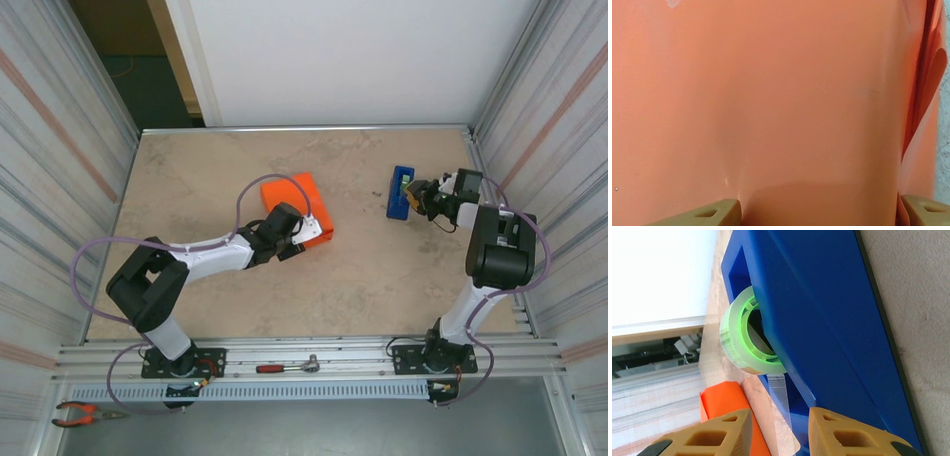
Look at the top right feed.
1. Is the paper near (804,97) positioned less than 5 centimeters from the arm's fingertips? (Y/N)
Y
